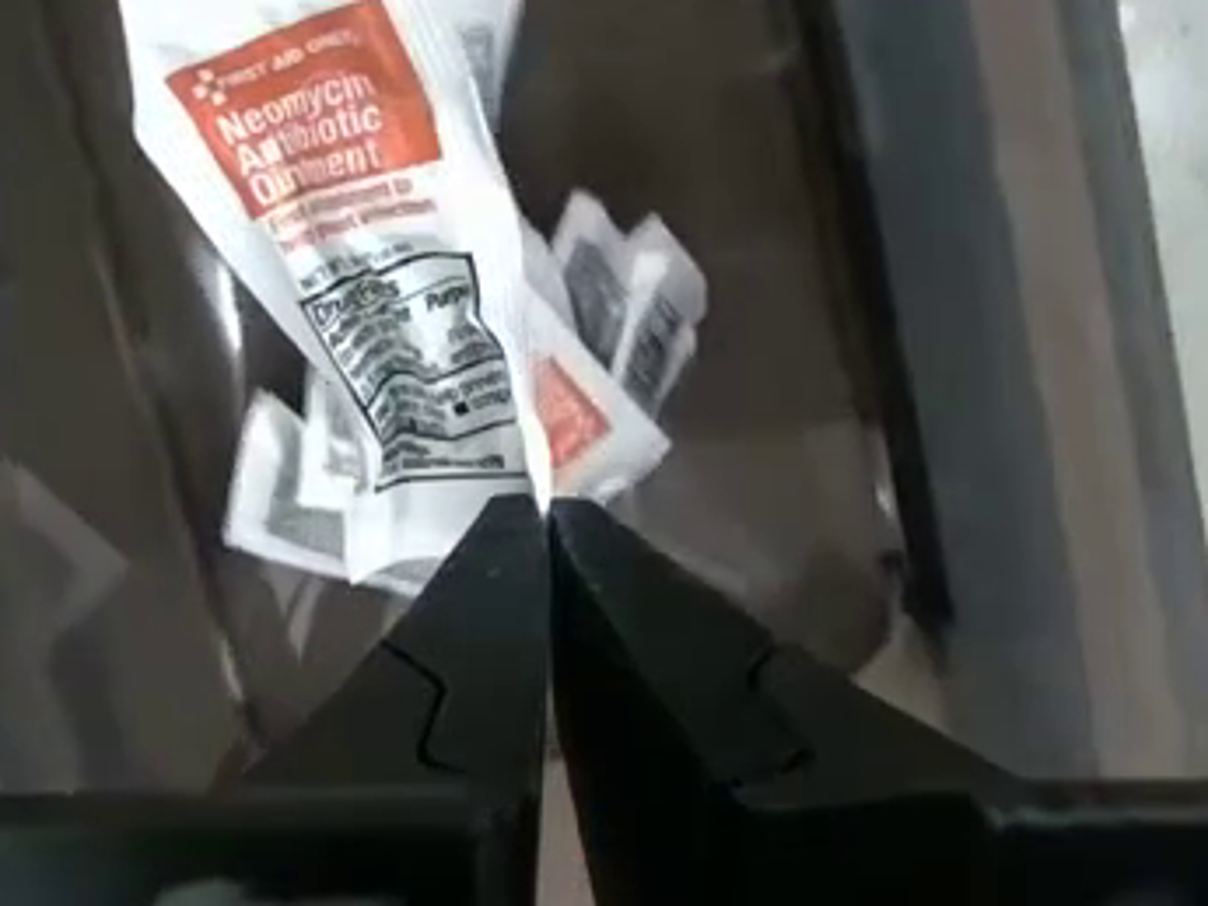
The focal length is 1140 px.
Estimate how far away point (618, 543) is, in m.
0.094
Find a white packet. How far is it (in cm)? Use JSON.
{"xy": [663, 316], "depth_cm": 18.1}
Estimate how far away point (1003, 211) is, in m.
0.166
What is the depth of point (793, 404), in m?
0.195
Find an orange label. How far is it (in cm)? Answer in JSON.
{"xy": [579, 439], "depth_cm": 17.7}
